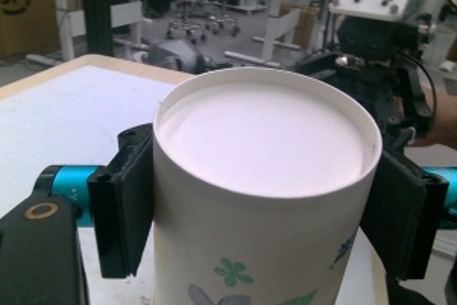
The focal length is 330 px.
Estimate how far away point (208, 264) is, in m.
0.07
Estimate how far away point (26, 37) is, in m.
2.31
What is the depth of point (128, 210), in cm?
7.5
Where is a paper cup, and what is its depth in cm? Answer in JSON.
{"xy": [267, 140], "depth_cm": 8.1}
